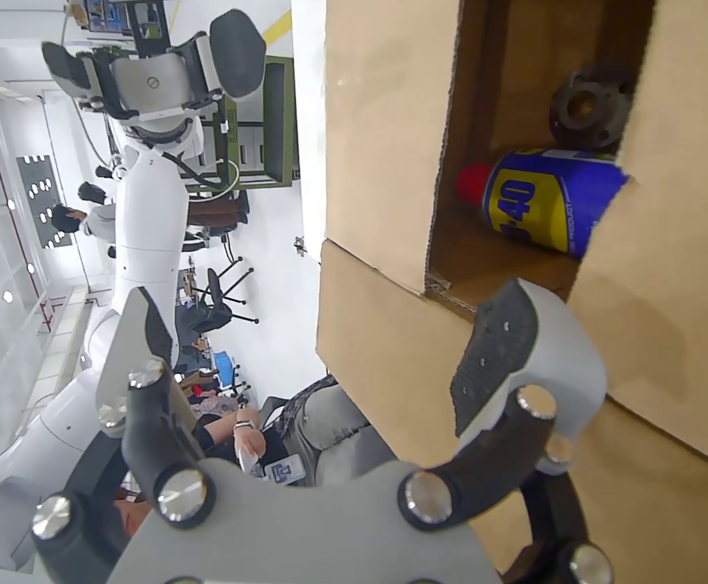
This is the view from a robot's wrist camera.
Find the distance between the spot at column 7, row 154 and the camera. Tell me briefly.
Roughly 167.1 inches.

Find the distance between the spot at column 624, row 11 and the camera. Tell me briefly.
Roughly 7.6 inches.

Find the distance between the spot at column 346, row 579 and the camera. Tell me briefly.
Roughly 2.0 inches.

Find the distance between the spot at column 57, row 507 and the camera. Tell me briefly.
Roughly 2.2 inches.

